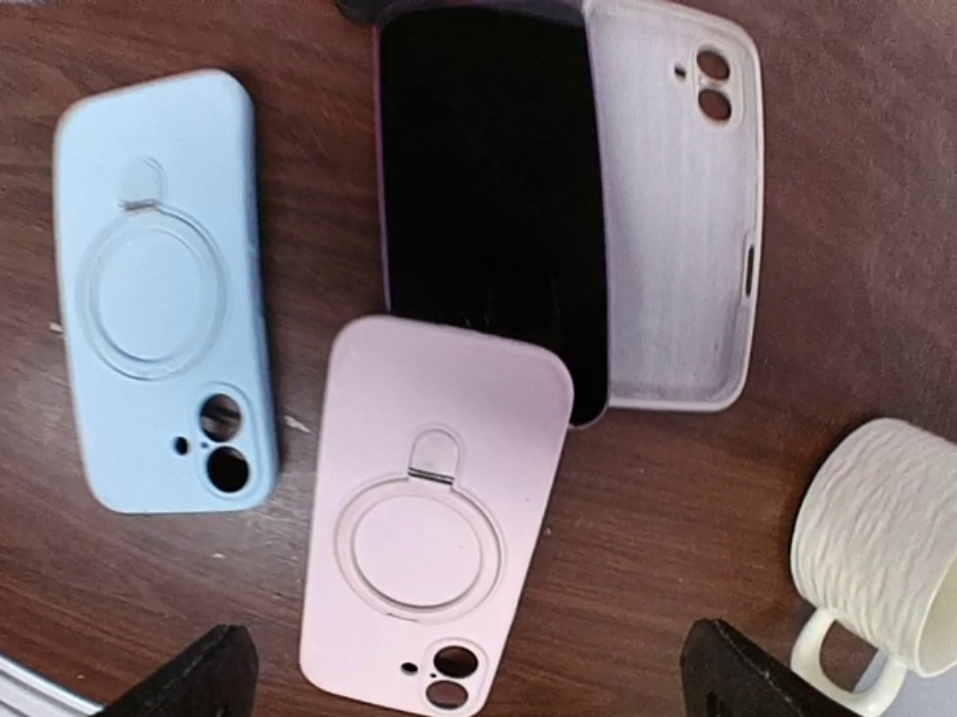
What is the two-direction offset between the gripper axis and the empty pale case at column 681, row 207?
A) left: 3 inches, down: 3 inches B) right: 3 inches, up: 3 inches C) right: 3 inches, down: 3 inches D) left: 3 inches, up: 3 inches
B
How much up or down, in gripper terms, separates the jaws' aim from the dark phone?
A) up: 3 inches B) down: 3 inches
A
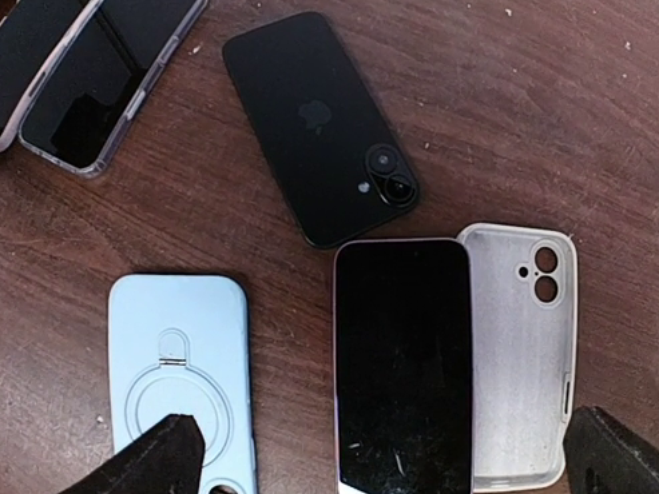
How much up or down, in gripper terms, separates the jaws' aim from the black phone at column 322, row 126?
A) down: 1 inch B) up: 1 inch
B
